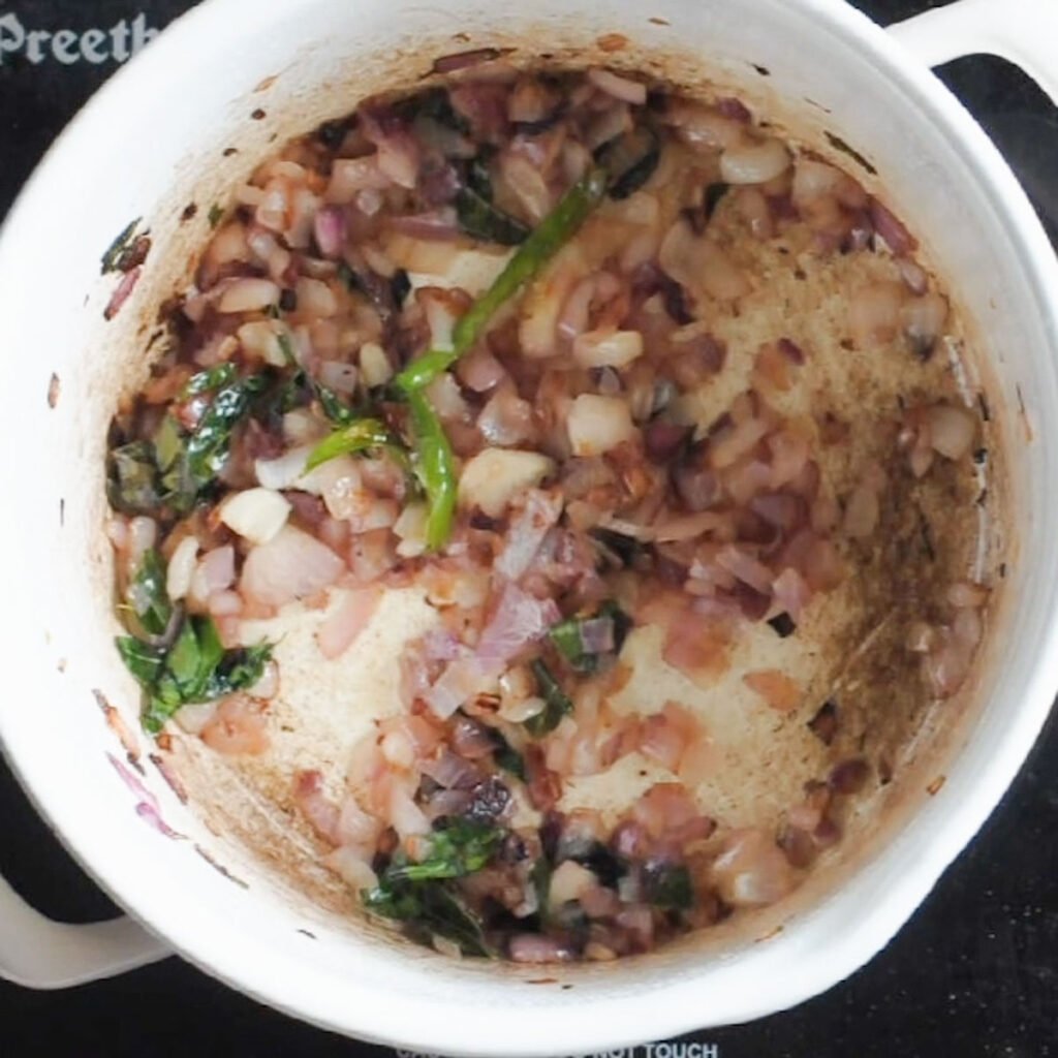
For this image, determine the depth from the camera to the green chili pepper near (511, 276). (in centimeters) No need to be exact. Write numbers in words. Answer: fifty-eight centimetres
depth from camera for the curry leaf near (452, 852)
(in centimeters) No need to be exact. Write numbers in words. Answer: fifty-eight centimetres
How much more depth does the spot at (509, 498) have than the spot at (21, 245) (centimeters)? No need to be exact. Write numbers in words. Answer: eight centimetres
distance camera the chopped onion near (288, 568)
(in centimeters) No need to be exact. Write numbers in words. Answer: fifty-eight centimetres
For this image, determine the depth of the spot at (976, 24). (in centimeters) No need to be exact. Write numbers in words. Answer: fifty-two centimetres
